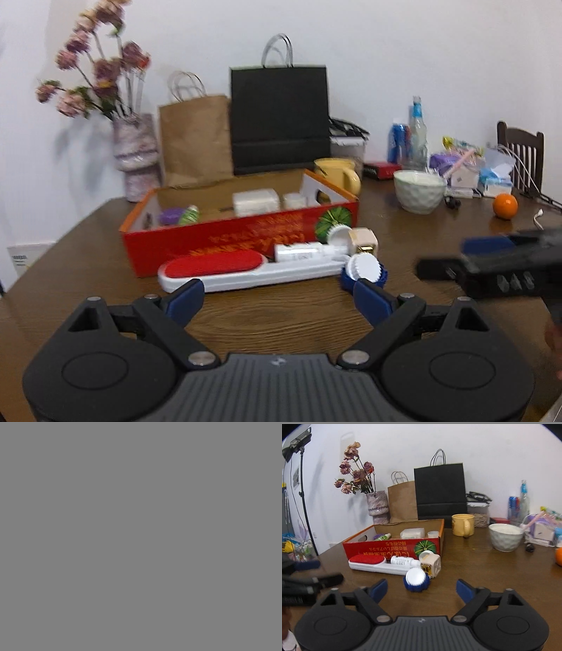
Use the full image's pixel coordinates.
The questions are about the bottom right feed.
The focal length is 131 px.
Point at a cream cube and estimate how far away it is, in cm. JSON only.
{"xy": [432, 564], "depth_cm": 27.0}
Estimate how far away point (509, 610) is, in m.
0.055
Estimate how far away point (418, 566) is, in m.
0.307
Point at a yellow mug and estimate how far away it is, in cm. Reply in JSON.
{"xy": [463, 524], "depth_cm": 47.8}
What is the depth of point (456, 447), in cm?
53.0
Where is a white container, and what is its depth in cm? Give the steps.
Pixel: (412, 533)
Edge pixels: (400, 534), (424, 532)
Size in pixels = sqrt((424 - 400)^2 + (534 - 532)^2) = 24 px
Physical size: about 9.7 cm
Depth = focal length * physical size / size in pixels = 131 * 9.7 / 24 = 52.9 cm
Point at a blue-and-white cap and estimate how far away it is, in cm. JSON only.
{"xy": [416, 580], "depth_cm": 24.4}
